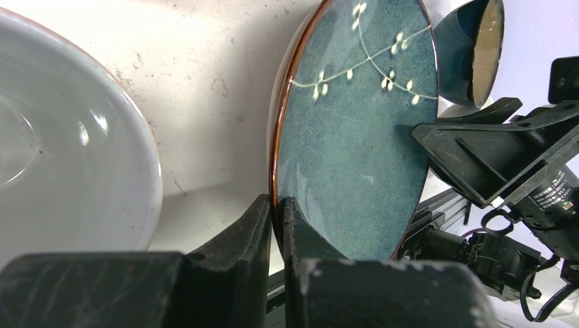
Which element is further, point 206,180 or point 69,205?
point 206,180

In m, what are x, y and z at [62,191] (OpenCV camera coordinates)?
(-0.100, 0.011, 0.130)

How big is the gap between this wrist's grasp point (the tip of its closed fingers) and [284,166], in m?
0.019

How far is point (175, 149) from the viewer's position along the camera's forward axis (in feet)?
0.540

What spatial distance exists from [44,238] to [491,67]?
488mm

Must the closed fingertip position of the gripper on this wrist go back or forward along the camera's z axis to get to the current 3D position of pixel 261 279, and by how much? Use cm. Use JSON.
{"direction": "back", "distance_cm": 5.8}

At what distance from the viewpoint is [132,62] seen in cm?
14.0

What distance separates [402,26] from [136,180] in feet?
0.645

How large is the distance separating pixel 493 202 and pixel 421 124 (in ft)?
0.277

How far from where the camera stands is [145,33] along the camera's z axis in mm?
141

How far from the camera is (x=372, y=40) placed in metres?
0.192

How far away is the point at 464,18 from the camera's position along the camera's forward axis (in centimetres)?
31.7

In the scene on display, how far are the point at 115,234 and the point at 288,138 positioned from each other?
9.7cm

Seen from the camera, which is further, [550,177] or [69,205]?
[550,177]

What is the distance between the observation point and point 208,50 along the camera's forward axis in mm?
166

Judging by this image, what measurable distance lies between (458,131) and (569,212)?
0.403ft

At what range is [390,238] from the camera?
0.806ft

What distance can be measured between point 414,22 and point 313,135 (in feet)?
0.394

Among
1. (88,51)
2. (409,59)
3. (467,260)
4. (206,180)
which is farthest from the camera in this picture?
(467,260)

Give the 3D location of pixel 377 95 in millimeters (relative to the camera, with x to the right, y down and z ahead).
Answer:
(66, -53, 216)

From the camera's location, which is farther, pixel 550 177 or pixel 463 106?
pixel 463 106

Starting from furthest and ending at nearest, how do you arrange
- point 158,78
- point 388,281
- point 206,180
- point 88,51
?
point 206,180 > point 158,78 > point 88,51 > point 388,281

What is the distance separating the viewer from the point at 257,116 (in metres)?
0.201

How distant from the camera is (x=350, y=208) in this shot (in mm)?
214

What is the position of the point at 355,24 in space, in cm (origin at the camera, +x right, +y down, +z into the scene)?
(4.0, -8.5, 17.5)

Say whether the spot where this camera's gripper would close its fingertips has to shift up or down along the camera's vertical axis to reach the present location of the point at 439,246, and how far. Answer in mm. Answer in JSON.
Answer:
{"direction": "down", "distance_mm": 109}

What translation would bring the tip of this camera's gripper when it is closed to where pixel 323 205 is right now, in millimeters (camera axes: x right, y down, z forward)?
(29, 8, 43)
